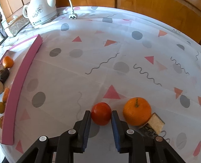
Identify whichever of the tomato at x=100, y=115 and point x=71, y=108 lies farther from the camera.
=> point x=71, y=108
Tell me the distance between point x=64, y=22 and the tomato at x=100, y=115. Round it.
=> 12 inches
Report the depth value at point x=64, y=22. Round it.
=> 10 inches
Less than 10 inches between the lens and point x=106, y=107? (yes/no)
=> yes
